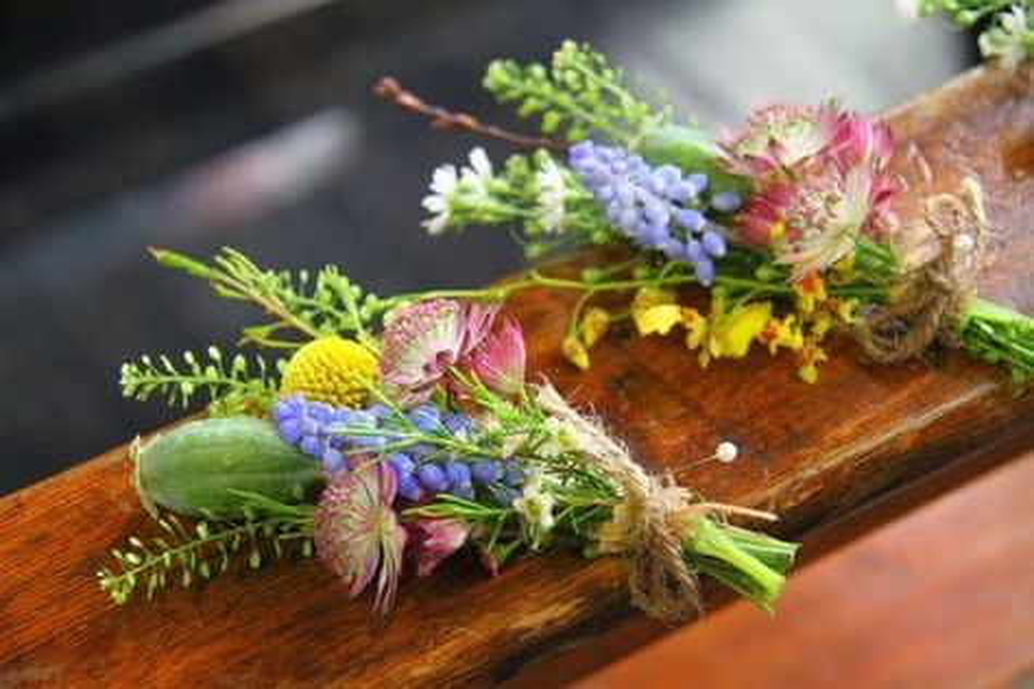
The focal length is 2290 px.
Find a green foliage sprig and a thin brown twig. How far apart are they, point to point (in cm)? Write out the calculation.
Green foliage sprig: pixel (286, 299), depth ≈ 38.1 cm
Thin brown twig: pixel (457, 118), depth ≈ 41.9 cm
Difference across the image ≈ 4.4 cm
Depth difference = 41.9 − 38.1 = 3.8 cm
Distance = √(difference across the image² + depth difference²) = √(4.4² + 3.8²) = 5.8 cm
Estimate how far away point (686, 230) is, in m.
0.391
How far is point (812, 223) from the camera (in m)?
0.377
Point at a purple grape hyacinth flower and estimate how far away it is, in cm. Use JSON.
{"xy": [655, 203], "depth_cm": 39.0}
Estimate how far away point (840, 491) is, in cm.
37.2
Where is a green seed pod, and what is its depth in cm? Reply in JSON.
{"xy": [221, 467], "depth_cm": 35.6}
